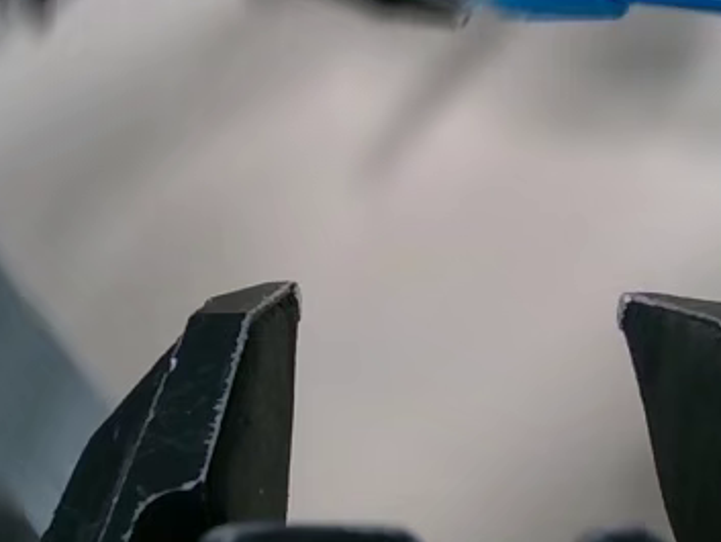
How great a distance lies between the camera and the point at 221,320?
7.9cm

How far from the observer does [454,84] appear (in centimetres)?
23.4

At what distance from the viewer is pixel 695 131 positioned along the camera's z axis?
7.05 inches

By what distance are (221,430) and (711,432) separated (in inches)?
1.89

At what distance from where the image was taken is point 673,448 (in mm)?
89

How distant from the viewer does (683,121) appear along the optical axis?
0.599 feet

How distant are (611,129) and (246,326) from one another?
0.14 m

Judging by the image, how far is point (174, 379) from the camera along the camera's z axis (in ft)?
0.23

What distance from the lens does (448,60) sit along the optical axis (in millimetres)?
240

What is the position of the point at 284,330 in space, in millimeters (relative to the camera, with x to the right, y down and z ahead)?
(-9, 7, 99)

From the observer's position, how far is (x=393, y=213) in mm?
224

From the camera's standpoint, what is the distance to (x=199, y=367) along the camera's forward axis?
7.3cm

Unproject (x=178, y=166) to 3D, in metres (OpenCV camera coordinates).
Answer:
(-0.065, -0.037, 0.294)

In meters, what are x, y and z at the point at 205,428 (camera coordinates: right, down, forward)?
(-0.013, 0.013, 0.066)

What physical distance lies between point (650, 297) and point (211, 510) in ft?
0.21
